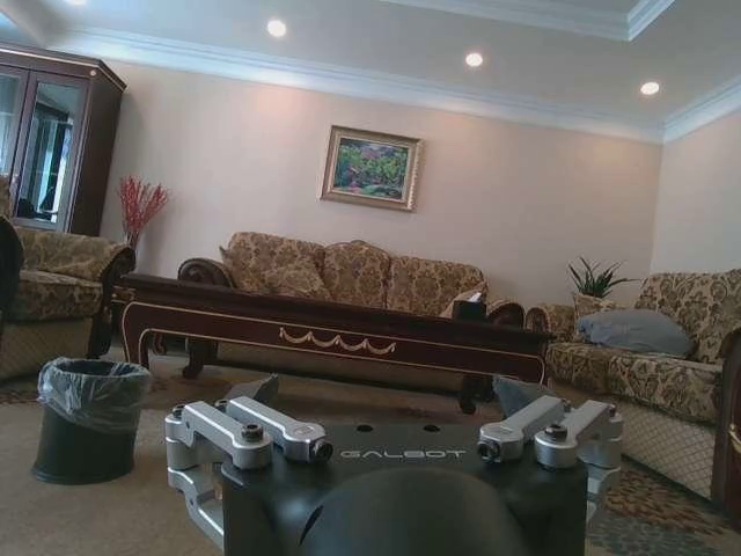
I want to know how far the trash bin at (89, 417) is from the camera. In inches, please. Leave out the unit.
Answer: 42.4
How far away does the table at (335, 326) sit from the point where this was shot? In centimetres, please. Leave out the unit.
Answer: 178.1
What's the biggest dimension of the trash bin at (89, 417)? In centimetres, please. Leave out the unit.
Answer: 34.0
